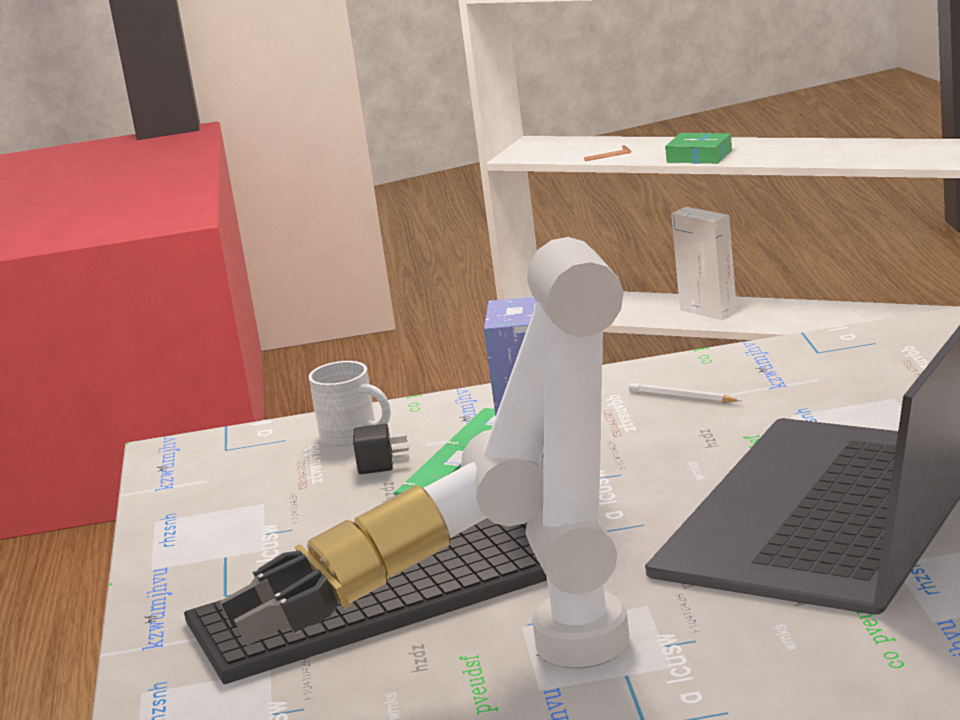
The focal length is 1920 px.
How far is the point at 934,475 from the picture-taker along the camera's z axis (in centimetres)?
170.8

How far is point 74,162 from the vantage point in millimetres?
3775

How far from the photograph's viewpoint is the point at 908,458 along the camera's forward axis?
5.253 feet

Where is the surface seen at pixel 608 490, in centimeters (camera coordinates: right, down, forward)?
(13.0, 13.2, 194.7)

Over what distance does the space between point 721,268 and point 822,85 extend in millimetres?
2528

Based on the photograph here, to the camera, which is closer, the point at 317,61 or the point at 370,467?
the point at 370,467

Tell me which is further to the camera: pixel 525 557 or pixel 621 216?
pixel 621 216

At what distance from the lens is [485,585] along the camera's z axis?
5.802 ft

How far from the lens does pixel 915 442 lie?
1.61 meters

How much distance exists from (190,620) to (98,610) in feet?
4.71

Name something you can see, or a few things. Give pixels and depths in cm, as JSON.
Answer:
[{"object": "pencil", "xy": [681, 393], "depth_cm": 212.6}, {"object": "mug", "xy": [344, 401], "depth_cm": 210.6}]

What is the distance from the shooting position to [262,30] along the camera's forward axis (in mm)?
3888

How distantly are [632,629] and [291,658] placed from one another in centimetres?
30.4

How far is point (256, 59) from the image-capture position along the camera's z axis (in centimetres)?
390.8

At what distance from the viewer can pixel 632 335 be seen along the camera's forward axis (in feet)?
13.02

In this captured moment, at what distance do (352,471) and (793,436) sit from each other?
1.541ft

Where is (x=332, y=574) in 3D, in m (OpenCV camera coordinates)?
(-0.122, 0.177, 1.585)

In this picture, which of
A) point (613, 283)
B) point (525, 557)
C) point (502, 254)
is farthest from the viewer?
point (502, 254)
